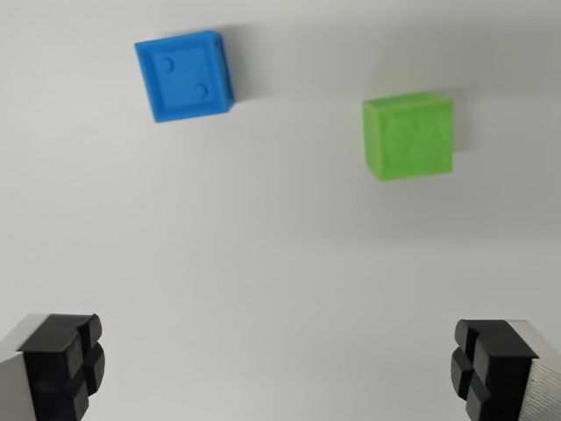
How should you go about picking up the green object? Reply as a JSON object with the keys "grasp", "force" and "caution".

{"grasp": "close the fingers on two opposite sides", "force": "gentle but firm", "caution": "turn the gripper to line up with its sides, as it sits at a slight angle"}

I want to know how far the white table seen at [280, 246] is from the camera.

approximately 40.5cm

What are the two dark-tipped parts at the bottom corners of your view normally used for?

Gripping and holding objects.

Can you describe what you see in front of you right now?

I'm looking at a plain, pale grey-white surface with two blocky objects on it: a blue one towards the upper left and a bright green one towards the upper right. The dark tips of my gripper show at the lower left and lower right corners, open with nothing between them.

